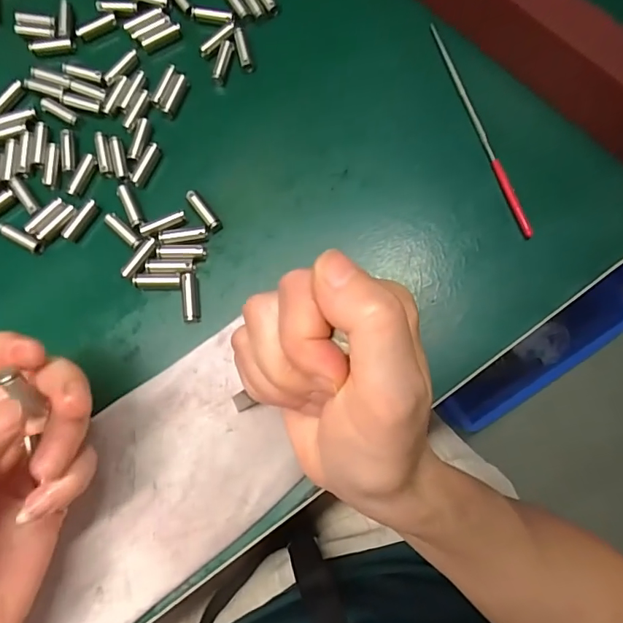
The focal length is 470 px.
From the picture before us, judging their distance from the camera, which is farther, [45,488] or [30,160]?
[30,160]

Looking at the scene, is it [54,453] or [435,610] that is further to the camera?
[435,610]

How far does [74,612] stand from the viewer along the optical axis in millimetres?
211

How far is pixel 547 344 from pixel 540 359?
31 mm

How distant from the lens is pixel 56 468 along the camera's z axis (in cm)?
17.3

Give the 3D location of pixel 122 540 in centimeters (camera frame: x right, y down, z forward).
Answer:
(-8.7, 10.6, 21.7)

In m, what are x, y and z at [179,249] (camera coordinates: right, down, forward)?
(-0.069, -0.032, 0.245)

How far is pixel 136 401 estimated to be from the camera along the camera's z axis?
23.2 centimetres

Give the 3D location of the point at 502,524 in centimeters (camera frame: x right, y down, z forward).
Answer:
(8.1, 9.0, 19.7)

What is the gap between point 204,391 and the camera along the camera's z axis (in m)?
0.23

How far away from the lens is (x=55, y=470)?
0.567 feet

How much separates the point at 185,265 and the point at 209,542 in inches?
5.26

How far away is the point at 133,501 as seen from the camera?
0.22 meters

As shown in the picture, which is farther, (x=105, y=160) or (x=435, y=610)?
(x=435, y=610)

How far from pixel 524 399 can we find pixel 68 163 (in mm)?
906

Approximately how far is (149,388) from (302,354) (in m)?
0.12

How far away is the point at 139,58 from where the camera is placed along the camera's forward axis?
278 millimetres

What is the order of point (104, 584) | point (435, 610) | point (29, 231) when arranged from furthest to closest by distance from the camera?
point (435, 610) → point (29, 231) → point (104, 584)

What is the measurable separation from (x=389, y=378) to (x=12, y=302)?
52.0 centimetres

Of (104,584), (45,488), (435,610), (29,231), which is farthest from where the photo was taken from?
(435,610)

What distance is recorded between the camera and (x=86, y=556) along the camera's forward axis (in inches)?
8.56

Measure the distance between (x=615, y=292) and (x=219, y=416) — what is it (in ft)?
3.08

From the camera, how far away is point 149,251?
0.24 metres
